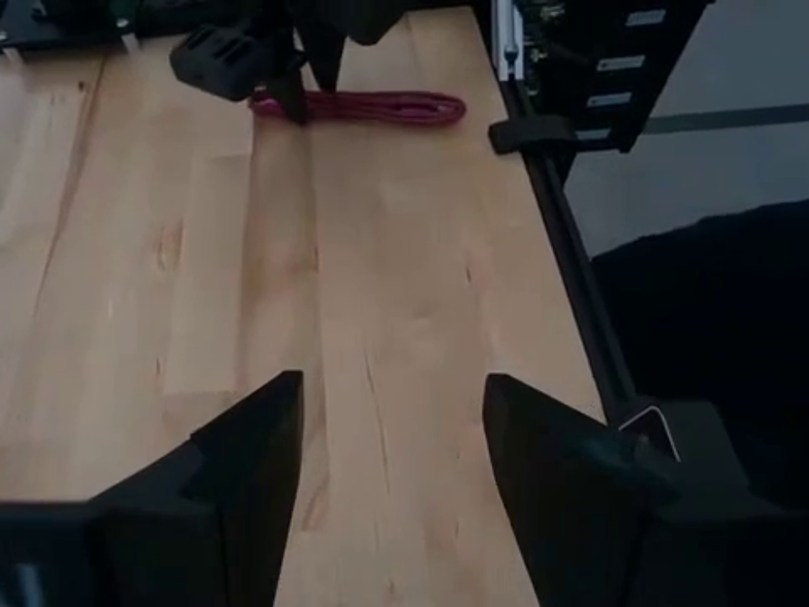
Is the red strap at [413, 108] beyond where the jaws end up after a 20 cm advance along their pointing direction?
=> yes
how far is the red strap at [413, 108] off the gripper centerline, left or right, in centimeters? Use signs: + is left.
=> -3.5
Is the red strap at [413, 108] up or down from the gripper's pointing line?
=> up
